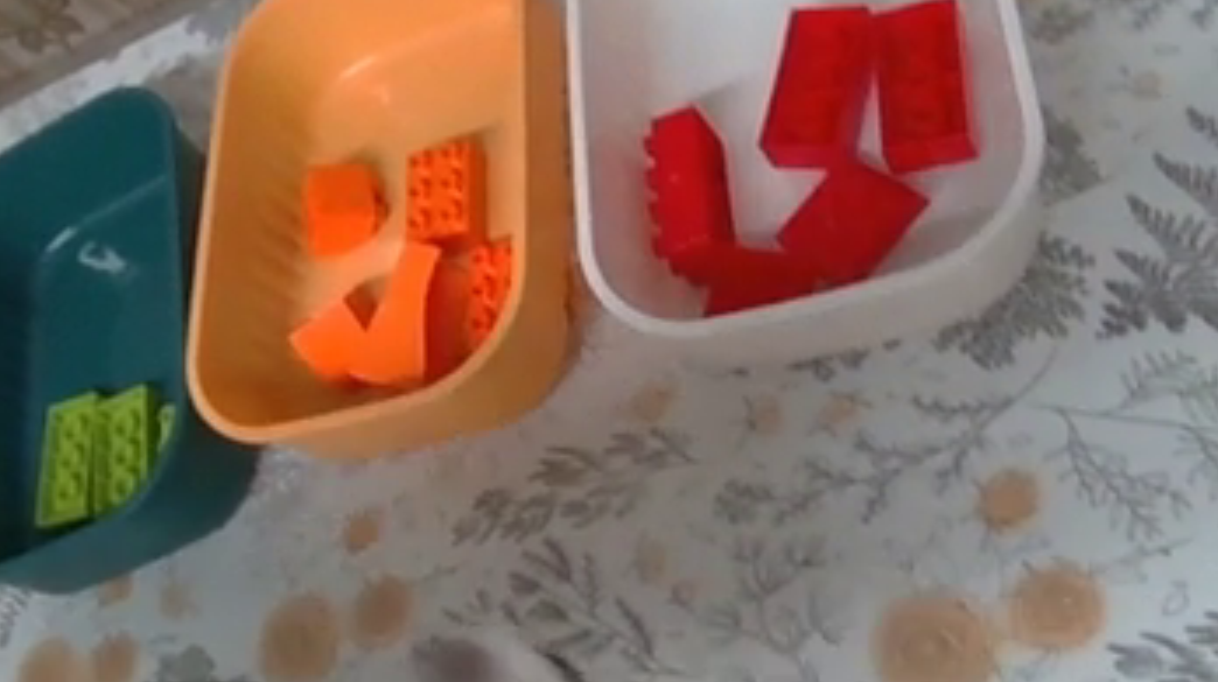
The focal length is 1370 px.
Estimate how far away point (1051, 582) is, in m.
0.437
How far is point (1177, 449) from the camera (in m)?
0.434
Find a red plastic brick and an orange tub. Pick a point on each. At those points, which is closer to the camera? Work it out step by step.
Red plastic brick: at (925, 54), depth ≈ 50.9 cm
Orange tub: at (411, 40), depth ≈ 67.6 cm
Depths: 50.9 < 67.6
Answer: red plastic brick
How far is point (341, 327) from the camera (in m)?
0.599
